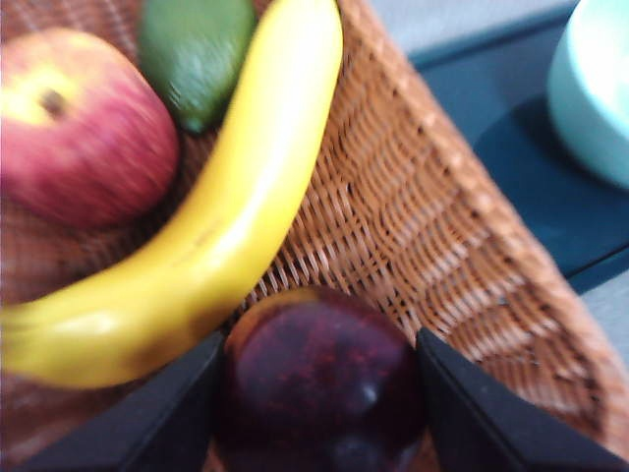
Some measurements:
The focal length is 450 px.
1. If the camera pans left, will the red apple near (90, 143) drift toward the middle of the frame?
yes
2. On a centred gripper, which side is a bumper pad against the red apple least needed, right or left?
right
